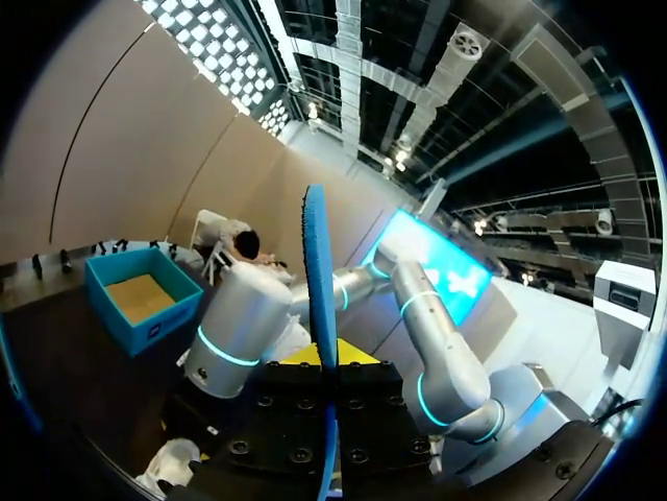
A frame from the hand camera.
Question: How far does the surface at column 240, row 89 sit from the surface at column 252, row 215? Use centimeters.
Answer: Around 532.0 cm.

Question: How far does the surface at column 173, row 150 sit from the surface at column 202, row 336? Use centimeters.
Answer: Around 213.9 cm.

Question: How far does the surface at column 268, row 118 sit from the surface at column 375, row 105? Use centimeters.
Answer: Around 386.3 cm.

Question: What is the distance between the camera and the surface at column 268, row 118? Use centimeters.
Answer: The depth is 653.8 cm.

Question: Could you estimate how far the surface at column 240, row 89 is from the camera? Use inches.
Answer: 188.7 in or so.

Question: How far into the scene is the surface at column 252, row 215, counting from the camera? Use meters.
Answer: About 2.575 m.

